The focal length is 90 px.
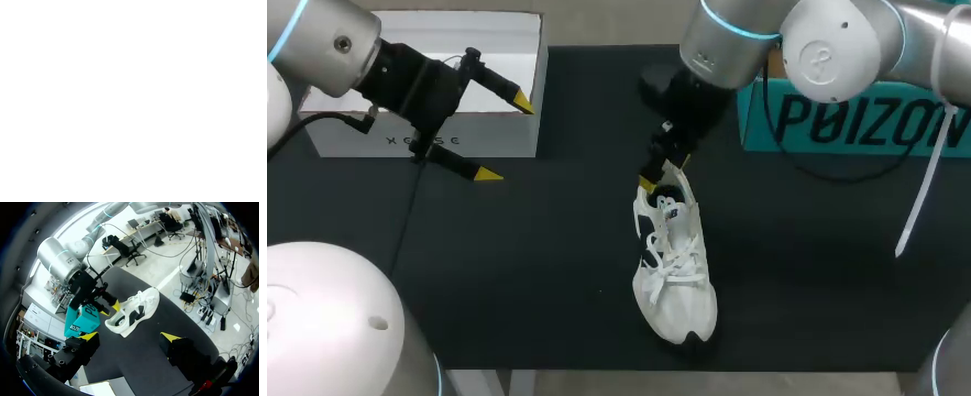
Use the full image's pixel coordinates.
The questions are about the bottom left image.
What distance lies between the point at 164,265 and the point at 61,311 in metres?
4.133

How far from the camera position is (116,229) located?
7.620 ft

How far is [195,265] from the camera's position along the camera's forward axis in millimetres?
815

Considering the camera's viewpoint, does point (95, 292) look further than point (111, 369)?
No

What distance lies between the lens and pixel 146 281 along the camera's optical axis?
169.8 centimetres

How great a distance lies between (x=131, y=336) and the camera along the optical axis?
0.385 m

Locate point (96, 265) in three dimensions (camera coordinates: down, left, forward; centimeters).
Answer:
(-135.9, 124.5, 282.0)

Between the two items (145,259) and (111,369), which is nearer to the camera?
(111,369)

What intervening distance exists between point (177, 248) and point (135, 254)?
1.224 metres

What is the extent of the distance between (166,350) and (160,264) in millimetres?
2018

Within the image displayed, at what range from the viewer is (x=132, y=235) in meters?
2.389

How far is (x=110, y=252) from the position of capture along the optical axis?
2792 millimetres

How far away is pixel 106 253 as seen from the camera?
2.355 m

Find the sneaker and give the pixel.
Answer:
(135,310)

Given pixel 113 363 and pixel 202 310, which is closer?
pixel 113 363

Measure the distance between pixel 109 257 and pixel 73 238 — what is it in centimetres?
164.8

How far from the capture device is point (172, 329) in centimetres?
30.2

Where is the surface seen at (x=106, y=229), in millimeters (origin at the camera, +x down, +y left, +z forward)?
(-2585, 838, 2195)
